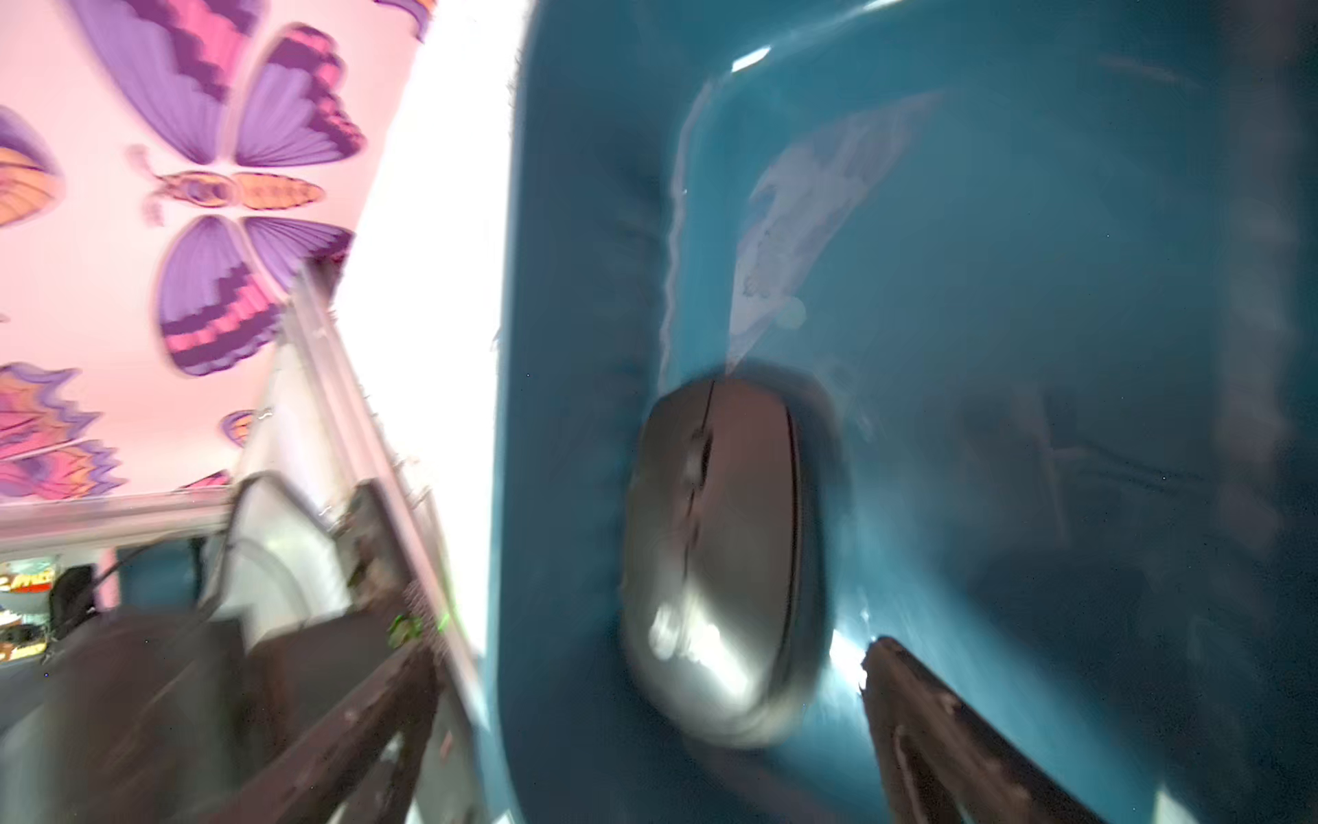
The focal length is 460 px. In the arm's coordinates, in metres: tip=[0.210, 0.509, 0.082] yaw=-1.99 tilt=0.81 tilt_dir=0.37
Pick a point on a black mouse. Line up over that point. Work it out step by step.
Black mouse: pixel (711, 544)
Where the gripper would land: (726, 621)
Offset right in the image ≈ -0.005 m
Offset up in the image ≈ 0.018 m
Image right, in the arm's axes = (cos(yaw), sin(yaw)) = (cos(-1.99), sin(-1.99)) = (-0.407, -0.913)
Image up, in the arm's axes = (-sin(yaw), cos(yaw)) = (0.913, -0.407)
Move = offset right × image right + offset up × image up = -0.005 × (-0.407, -0.913) + 0.018 × (0.913, -0.407) = (0.018, -0.003) m
New position = tip + move = (0.210, 0.509) + (0.018, -0.003) = (0.228, 0.506) m
Distance to move = √(0.018² + (-0.003)²) = 0.018 m
Already lined up (within 0.02 m)? 0.018 < 0.02, so yes
